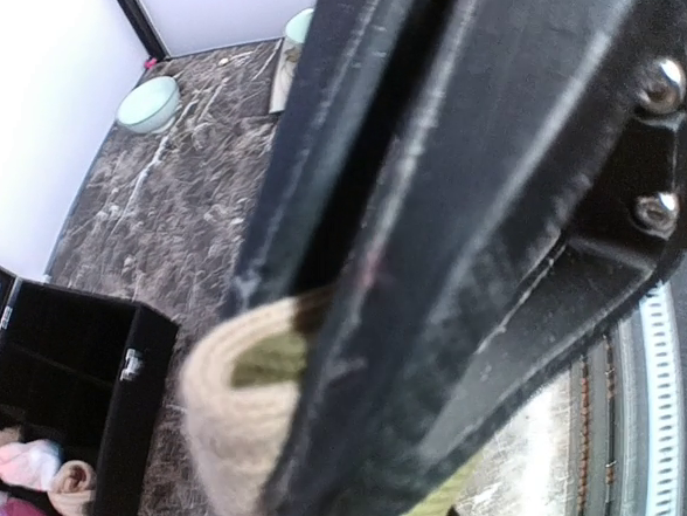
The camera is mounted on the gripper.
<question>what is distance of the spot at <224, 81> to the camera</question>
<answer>That's 62.4 cm.</answer>
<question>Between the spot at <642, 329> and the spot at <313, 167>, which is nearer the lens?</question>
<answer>Should be the spot at <313, 167>.</answer>
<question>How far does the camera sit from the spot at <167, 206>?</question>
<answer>It's about 51.5 cm away.</answer>
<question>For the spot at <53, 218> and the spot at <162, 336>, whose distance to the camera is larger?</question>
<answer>Probably the spot at <53, 218>.</answer>
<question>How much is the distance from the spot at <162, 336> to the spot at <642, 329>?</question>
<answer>Somewhere around 50.7 cm.</answer>
